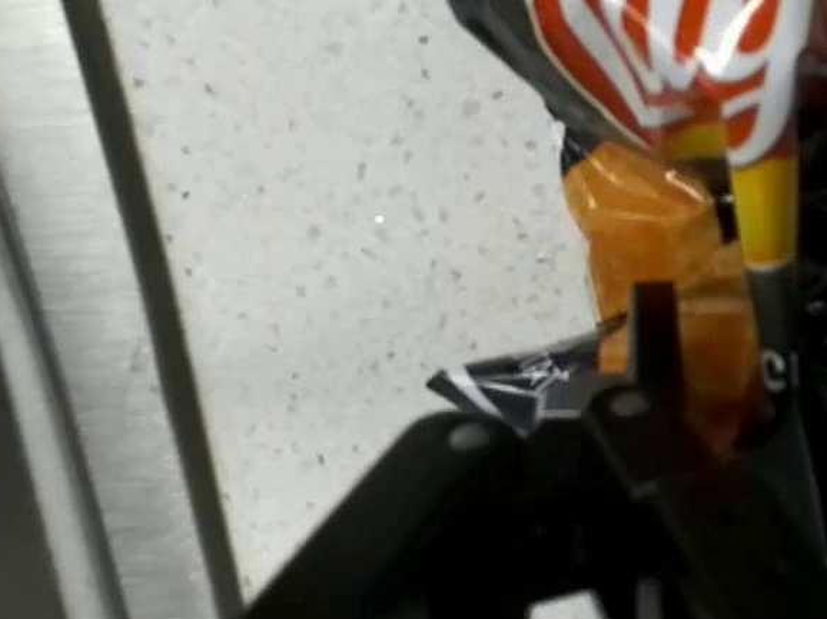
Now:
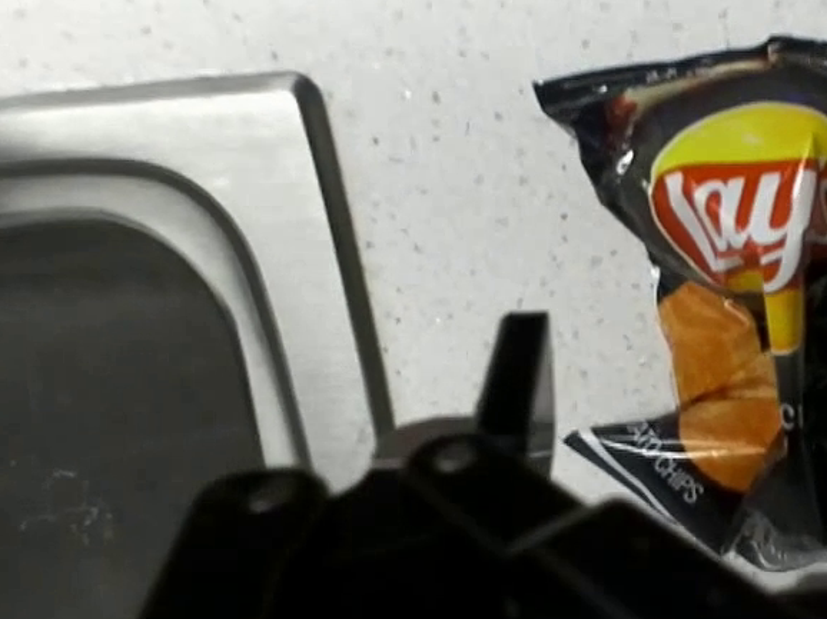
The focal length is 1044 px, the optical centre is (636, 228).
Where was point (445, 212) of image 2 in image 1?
[249, 33]
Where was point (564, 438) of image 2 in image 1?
[428, 376]
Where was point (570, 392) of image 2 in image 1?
[435, 300]
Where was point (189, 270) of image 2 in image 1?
out of view
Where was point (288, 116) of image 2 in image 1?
out of view
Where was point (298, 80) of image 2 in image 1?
out of view
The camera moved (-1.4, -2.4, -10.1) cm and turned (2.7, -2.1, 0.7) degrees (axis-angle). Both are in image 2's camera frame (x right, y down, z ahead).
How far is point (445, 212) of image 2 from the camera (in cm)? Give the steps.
Match in image 1: (249, 33)
Lens distortion: small
Corrected for the turn = (249, 33) rotated by (-2.7, 2.1, -0.7) degrees = (293, 90)
Shift in x = 293 - 445 = -152 px
Pixels from centre = 293 - 636 = -343 px
Depth = (focal length × move right - pixels from centre × move ahead) / shift = (1044 × (-1.4) - (-343) × (-10.1)) / (-152) = (-1461.6 - 3464.3) / (-152) = -4925.9 / (-152) = 32.4 cm
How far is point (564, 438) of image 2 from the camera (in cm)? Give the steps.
Match in image 1: (428, 376)
Lens distortion: small
Corrected for the turn = (428, 376) rotated by (-2.7, 2.1, -0.7) degrees = (468, 428)
Shift in x = 468 - 564 = -96 px
Pixels from centre = 468 - 636 = -168 px
Depth = (focal length × move right - pixels from centre × move ahead) / shift = (1044 × (-1.4) - (-168) × (-10.1)) / (-96) = (-1461.6 - 1696.8) / (-96) = -3158.4 / (-96) = 32.9 cm
